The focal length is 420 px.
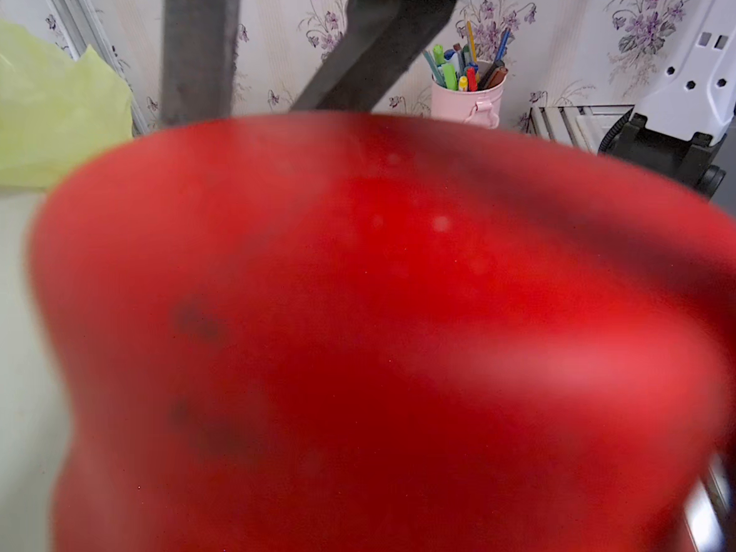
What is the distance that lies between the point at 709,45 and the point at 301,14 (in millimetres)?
527

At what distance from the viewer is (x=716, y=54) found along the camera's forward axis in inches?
12.47

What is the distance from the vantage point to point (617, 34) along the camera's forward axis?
624 millimetres

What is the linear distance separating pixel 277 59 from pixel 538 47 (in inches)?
16.26

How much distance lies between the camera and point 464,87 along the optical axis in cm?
51.6

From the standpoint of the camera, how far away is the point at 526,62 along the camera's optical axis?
0.659 meters

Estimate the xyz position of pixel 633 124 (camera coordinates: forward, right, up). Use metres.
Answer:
(0.372, 0.234, 0.125)

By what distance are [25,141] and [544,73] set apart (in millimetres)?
715

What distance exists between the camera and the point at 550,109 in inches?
27.19

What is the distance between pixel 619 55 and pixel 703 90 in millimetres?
379

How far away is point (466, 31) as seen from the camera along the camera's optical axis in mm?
630

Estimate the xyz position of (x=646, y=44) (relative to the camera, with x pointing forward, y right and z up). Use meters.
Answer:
(0.630, 0.417, 0.326)

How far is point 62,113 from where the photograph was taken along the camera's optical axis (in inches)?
5.54

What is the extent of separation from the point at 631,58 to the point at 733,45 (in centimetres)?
39.3

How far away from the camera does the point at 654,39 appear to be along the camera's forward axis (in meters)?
0.624

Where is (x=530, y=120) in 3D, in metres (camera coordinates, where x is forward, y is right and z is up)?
(0.696, 0.268, 0.241)

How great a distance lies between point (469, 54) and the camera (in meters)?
0.542
